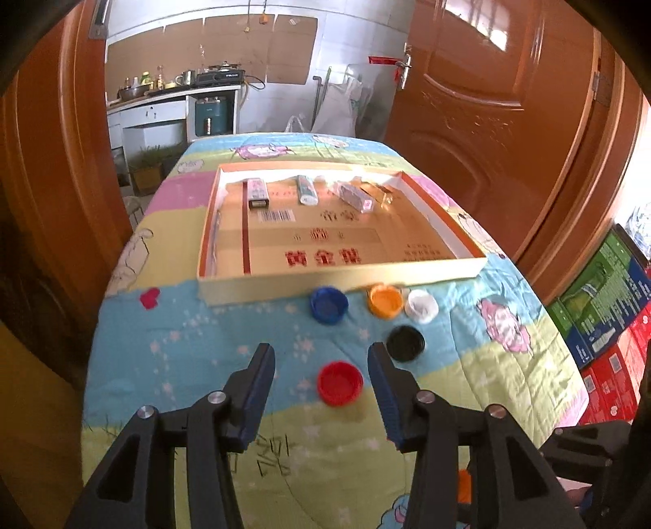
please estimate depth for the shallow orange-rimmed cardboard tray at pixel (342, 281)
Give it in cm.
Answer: The camera is 20.8 cm from the shallow orange-rimmed cardboard tray at pixel (342, 281).
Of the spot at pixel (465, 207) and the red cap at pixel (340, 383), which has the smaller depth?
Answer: Looks like the red cap at pixel (340, 383).
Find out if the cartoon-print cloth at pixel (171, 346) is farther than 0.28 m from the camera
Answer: nope
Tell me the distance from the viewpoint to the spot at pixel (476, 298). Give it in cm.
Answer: 24.5 cm, roughly.
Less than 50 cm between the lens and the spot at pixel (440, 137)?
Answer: nope
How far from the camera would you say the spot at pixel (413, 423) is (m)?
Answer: It's roughly 0.068 m from the lens.
